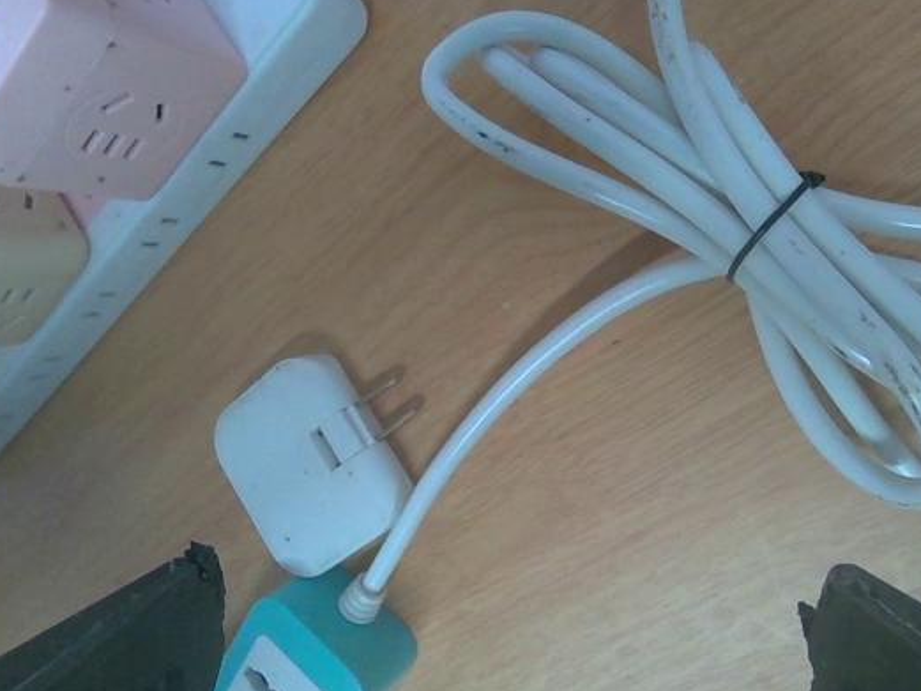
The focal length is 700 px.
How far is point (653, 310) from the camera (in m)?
0.194
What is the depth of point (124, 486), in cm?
28.7
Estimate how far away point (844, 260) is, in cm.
14.0
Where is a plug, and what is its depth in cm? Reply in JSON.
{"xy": [322, 483], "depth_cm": 22.5}
